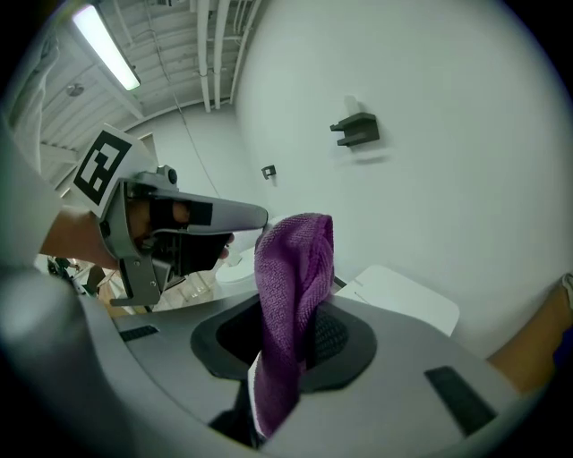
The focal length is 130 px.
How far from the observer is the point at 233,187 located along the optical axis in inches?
88.96

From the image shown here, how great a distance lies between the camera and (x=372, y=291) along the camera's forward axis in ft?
1.474

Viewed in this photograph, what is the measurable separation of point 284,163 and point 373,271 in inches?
42.86

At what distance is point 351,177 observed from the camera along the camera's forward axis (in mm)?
617

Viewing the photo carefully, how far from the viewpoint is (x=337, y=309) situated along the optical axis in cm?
7.1

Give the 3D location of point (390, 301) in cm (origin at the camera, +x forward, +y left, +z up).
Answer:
(38.7, -37.6, -27.3)

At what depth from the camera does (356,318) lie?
0.061 m

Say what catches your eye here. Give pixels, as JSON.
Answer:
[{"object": "purple cloth", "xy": [293, 260]}]

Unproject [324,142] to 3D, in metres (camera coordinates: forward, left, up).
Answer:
(0.670, -0.205, 0.466)

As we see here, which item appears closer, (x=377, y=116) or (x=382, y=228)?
(x=377, y=116)

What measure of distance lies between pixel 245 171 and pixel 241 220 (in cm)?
246.0

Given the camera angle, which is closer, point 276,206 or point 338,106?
point 338,106

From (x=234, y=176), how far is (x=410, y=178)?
7.926 ft

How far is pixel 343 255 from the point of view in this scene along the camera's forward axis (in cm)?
91.2

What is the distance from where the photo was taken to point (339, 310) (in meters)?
0.070

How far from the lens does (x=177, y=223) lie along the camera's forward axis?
9.7cm

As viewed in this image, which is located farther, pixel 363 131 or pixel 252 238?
pixel 252 238

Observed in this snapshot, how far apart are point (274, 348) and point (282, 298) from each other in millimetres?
40
